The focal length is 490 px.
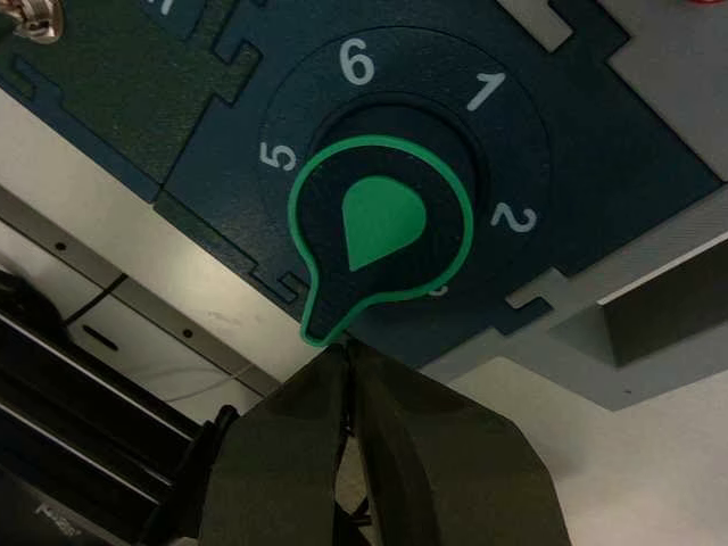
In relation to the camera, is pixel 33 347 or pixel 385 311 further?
pixel 33 347

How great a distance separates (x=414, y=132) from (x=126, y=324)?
1.408 feet

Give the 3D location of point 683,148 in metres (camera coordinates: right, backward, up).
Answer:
(0.064, -0.105, 0.025)

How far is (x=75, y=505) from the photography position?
293 millimetres

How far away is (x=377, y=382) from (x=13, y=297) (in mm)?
468

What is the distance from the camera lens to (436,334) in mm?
148

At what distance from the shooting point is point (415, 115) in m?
0.109

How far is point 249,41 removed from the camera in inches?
4.34

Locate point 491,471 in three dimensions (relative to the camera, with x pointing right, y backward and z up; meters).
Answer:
(0.019, -0.073, -0.029)

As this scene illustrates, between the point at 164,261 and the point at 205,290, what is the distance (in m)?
0.030

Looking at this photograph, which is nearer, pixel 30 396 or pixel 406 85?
pixel 406 85

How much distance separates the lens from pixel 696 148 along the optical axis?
10.4cm

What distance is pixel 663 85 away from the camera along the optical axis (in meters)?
0.099

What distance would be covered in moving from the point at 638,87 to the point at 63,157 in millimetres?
268

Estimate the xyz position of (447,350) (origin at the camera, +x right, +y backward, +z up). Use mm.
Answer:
(25, -151, -24)

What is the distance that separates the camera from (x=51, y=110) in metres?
0.133

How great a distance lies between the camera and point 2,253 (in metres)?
0.430

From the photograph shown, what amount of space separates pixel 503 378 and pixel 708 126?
0.193 m

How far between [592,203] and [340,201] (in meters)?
0.058

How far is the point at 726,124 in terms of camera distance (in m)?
0.101

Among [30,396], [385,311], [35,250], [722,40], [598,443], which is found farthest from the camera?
[35,250]

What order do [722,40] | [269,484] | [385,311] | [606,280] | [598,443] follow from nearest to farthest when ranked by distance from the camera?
1. [269,484]
2. [722,40]
3. [606,280]
4. [385,311]
5. [598,443]

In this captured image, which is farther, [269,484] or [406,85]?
[406,85]
